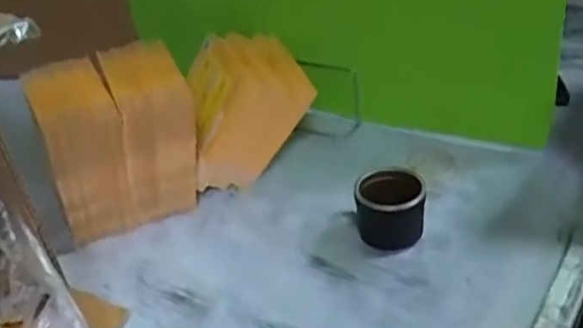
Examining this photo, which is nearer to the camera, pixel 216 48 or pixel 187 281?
pixel 187 281

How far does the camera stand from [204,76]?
2.498 ft

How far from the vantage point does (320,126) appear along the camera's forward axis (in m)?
0.818

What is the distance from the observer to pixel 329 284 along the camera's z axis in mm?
594

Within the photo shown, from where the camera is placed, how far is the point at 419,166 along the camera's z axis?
2.379ft

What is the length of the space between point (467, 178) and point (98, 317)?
0.399 metres

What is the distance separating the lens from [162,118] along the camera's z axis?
0.629 metres

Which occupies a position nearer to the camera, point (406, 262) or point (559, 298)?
point (559, 298)

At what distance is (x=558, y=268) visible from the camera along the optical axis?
1.895 feet

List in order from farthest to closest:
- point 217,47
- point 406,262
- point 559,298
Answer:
point 217,47 > point 406,262 > point 559,298

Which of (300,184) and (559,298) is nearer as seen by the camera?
(559,298)

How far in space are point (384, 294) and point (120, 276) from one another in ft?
0.828

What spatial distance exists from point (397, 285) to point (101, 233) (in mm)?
310

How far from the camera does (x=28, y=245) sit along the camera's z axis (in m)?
0.472

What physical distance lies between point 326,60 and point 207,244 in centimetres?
25.7

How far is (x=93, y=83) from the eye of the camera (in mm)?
630

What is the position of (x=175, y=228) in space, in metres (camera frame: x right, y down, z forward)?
(-0.121, 0.067, 0.678)

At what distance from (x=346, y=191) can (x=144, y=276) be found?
0.742ft

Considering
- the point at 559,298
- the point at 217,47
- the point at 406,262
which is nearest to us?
the point at 559,298

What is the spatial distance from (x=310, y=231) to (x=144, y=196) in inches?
6.95

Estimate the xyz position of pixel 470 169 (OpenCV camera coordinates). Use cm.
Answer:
(19.7, 0.6, 71.6)

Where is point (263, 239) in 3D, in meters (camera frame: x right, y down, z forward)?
(-0.029, 0.077, 0.662)

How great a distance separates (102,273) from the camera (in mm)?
633
